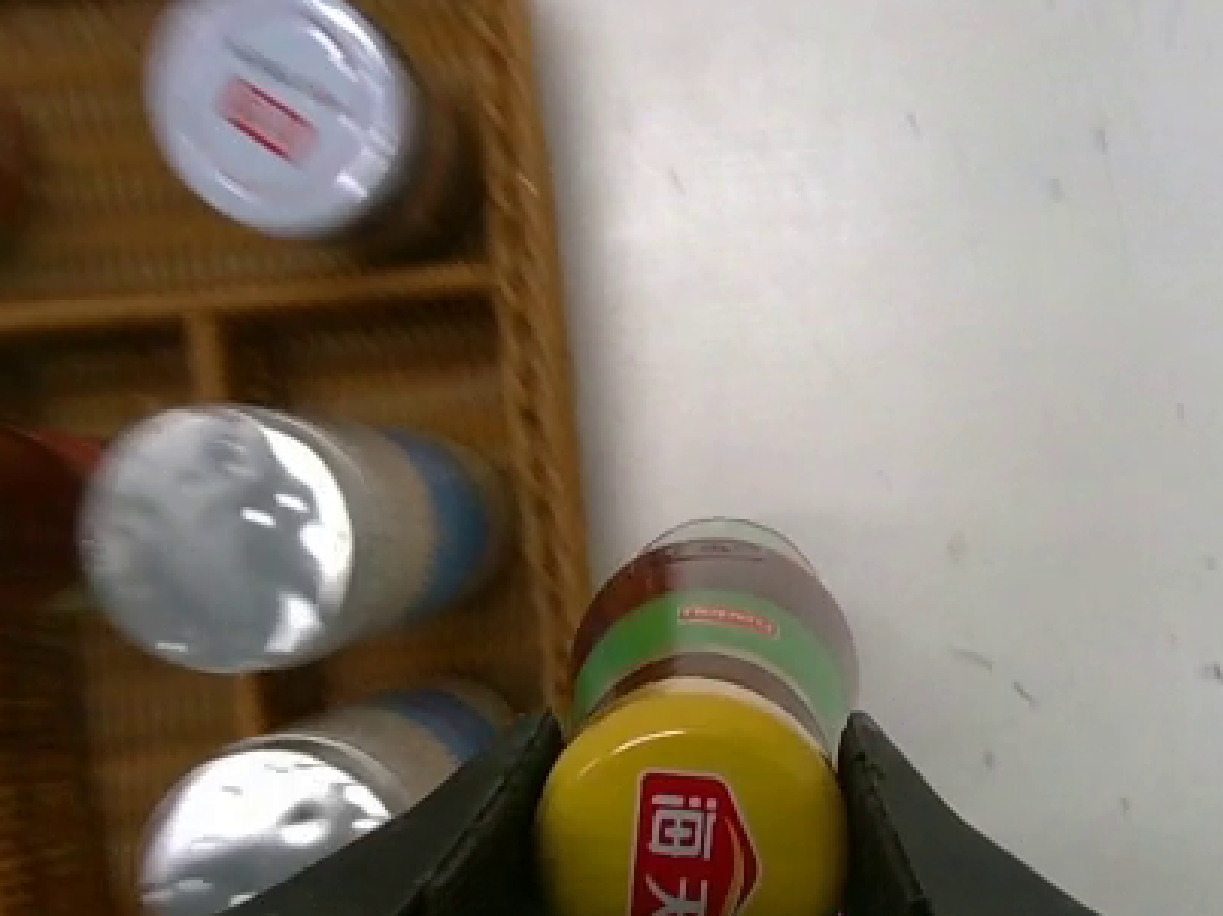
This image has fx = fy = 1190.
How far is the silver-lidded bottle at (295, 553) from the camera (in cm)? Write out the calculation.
Real span ≈ 5.3 cm
Endpoints: (295, 417), (295, 665)
Span in the image = 665 − 417 = 248 px
Depth = focal length × real span / span in the image = 1190 × 5.3 / 248 = 25.4 cm
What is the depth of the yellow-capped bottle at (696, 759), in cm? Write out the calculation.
Real span ≈ 2.7 cm
Endpoints: (566, 753), (833, 767)
Span in the image = √((833 − 566)² + (767 − 753)²) = 267 px
Depth = focal length × real span / span in the image = 1190 × 2.7 / 267 = 12.0 cm
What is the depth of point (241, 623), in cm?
25.1
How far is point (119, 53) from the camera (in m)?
0.384
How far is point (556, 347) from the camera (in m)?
0.343
